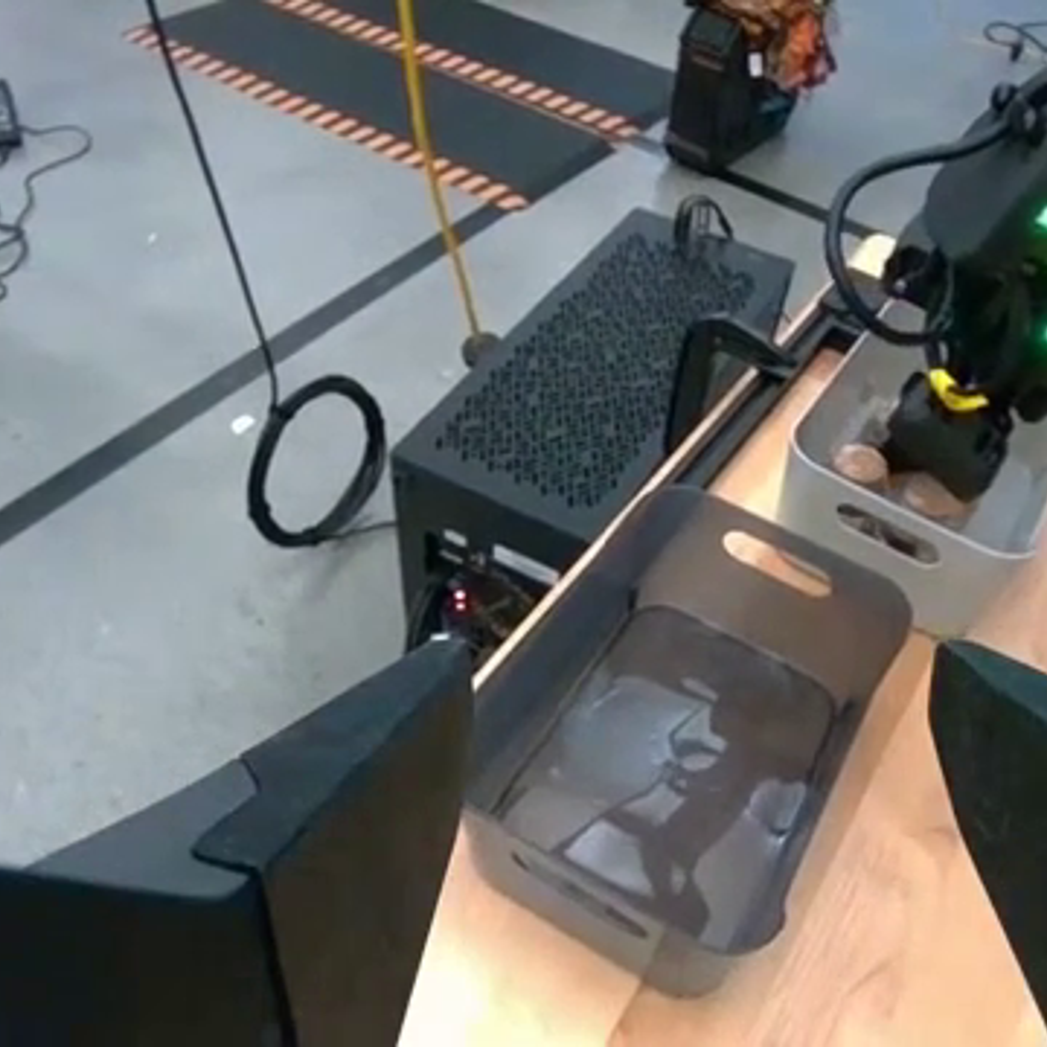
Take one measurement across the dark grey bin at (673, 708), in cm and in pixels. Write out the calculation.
Physical span ≈ 20.5 cm
Edge pixels: (574, 934), (762, 521)
Apparent span = √((762 − 574)² + (934 − 521)²) = 454 px
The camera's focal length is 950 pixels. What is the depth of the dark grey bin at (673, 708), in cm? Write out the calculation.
Distance from the camera = focal length × physical span ÷ apparent span = 950 × 20.5 ÷ 454 = 42.9 cm
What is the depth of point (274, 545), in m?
1.462
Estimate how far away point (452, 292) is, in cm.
212.1
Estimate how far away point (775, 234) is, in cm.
239.6
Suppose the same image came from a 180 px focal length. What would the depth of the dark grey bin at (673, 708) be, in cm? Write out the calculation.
Distance from the camera = focal length × physical span ÷ apparent span = 180 × 20.5 ÷ 454 = 8.1 cm
